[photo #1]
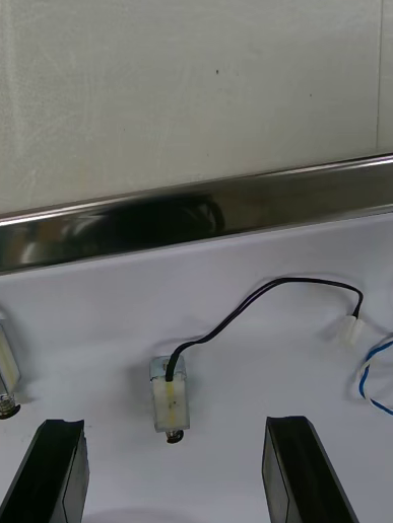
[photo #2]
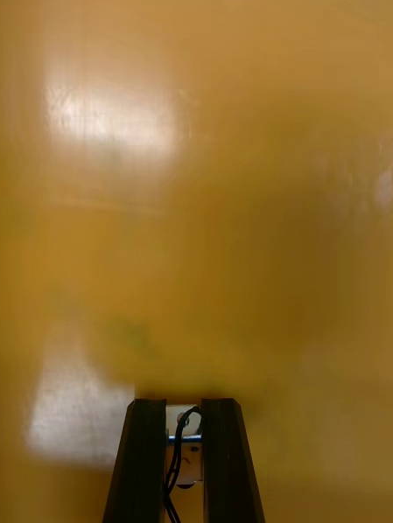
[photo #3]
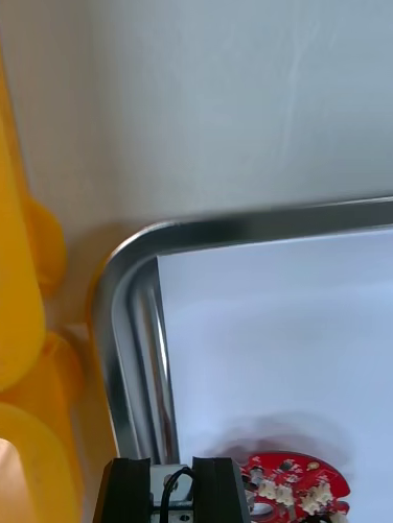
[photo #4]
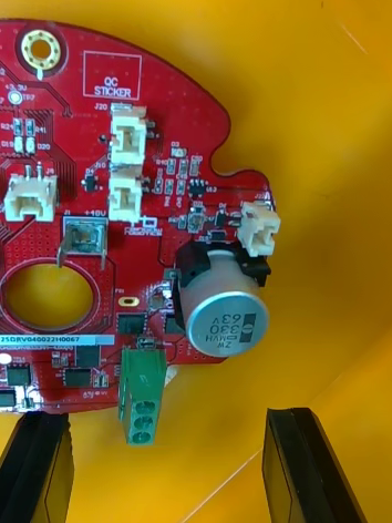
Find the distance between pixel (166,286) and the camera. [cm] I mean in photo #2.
Maybe 9.3 cm.
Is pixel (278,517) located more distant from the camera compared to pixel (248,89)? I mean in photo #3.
Yes.
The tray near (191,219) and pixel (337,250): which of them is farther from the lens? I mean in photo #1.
I'd go with pixel (337,250).
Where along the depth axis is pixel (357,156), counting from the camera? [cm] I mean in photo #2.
Somewhere near 8.4 cm.
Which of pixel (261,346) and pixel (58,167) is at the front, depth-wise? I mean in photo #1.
Pixel (58,167) is nearer.
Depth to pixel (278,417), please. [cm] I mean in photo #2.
Depth: 10.4 cm.
